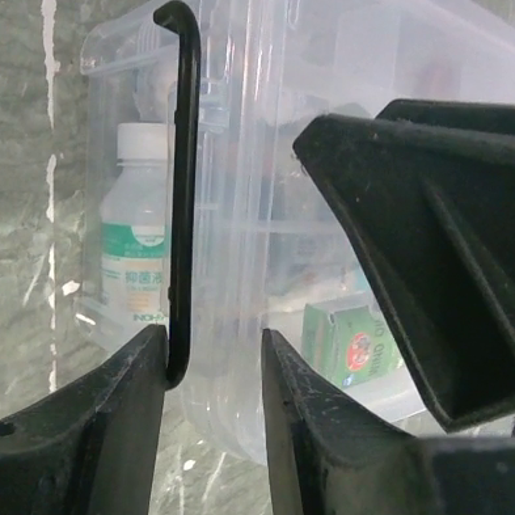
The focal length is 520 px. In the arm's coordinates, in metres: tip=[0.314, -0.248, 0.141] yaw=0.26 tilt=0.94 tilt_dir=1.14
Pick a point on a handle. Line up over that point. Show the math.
Handle: pixel (174, 16)
Spot straight below the gripper: (232, 340)
Offset right in the image: about -0.012 m
Offset up in the image: about 0.089 m
Image right, in the arm's axes = (cos(yaw), sin(yaw)) = (cos(0.26), sin(0.26)) = (0.966, 0.257)
Image up, in the arm's axes = (-sin(yaw), cos(yaw)) = (-0.257, 0.966)
Move = offset right * image right + offset up * image up = -0.012 * (0.966, 0.257) + 0.089 * (-0.257, 0.966) = (-0.034, 0.083) m
Goal = tip + move = (0.314, -0.248) + (-0.034, 0.083) = (0.280, -0.165) m
Distance to move = sqrt((-0.034)^2 + 0.083^2) = 0.090 m
Lined up to begin with (within 0.02 m)? 0.090 >= 0.02, so no
